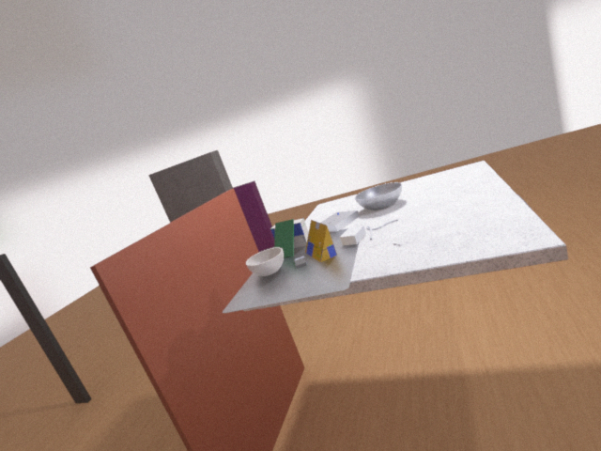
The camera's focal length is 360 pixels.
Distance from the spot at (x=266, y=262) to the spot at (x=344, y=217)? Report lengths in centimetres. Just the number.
33.2
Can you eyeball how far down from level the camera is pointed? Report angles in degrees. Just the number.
14
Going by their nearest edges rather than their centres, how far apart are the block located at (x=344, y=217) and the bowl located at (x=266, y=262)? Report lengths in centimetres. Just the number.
19.7
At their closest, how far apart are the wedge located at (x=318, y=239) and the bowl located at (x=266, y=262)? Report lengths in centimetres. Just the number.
6.8
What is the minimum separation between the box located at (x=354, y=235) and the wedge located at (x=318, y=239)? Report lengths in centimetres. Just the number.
3.6
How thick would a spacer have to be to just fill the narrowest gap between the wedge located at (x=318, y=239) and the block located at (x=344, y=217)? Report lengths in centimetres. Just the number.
9.6
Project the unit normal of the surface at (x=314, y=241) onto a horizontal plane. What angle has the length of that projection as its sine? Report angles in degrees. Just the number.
60
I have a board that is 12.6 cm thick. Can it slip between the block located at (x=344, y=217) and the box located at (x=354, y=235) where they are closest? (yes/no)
No
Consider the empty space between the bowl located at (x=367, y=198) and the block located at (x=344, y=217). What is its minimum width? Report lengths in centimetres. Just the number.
2.0
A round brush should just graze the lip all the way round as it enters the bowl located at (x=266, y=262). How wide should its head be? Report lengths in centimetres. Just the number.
9.6
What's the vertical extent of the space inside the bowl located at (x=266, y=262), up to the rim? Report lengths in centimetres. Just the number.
4.1
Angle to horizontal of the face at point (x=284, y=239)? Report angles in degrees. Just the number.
49
